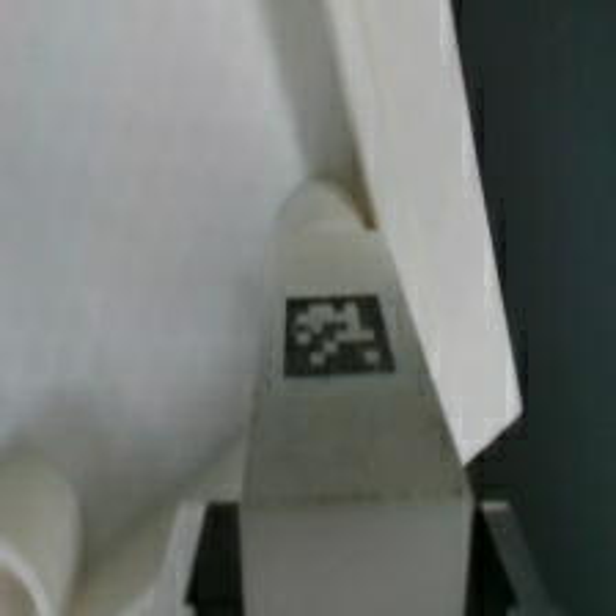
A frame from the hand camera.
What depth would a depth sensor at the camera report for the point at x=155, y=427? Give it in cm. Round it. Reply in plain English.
It's 15 cm away.
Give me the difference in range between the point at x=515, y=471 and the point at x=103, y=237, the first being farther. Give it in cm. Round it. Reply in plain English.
It's 4 cm farther away.
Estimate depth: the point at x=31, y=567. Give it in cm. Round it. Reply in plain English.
Depth: 13 cm.
